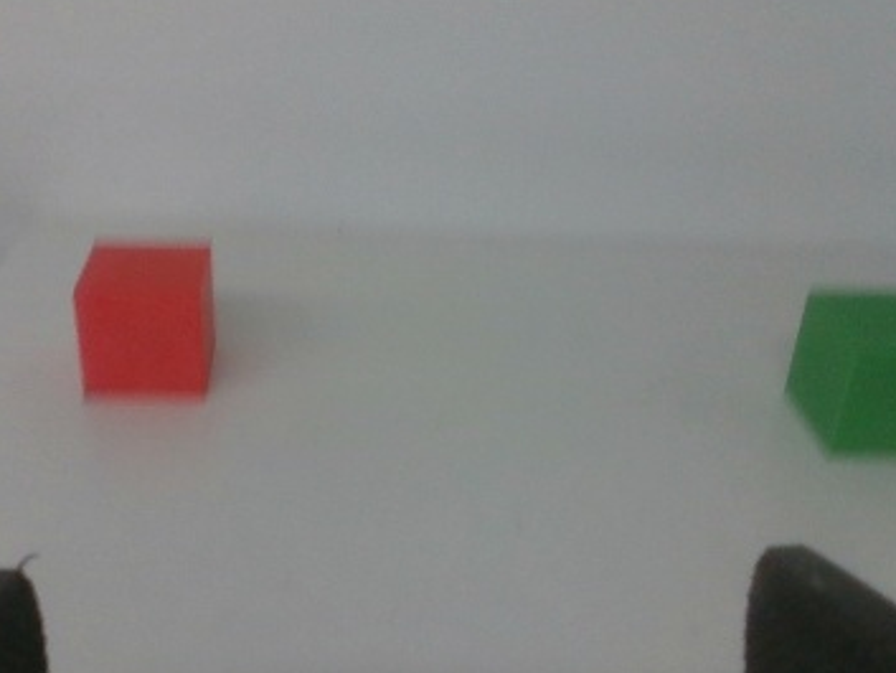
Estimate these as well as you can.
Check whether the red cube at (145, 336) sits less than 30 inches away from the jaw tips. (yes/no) yes
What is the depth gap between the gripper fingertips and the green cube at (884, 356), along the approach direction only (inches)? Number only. 12
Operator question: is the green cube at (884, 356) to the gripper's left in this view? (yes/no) no
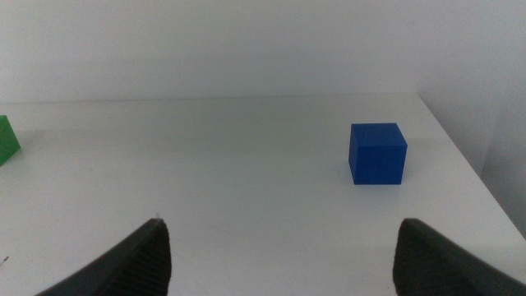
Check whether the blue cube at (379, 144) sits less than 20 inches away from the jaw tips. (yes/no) yes
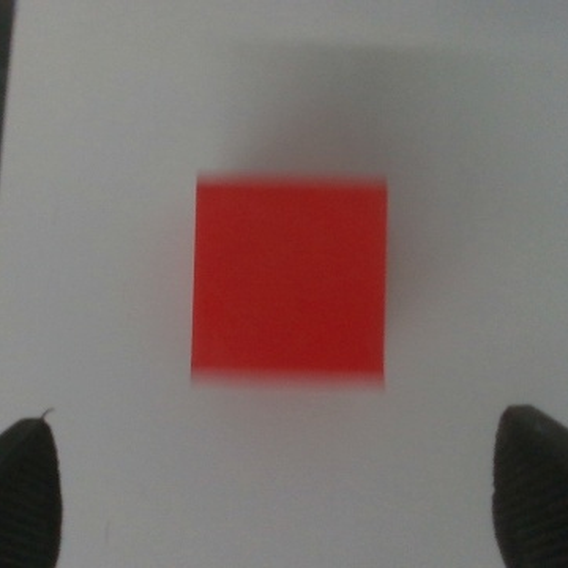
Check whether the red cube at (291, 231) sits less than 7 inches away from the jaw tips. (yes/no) yes
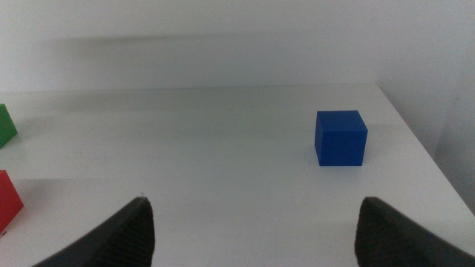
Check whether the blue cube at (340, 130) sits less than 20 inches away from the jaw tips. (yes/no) yes
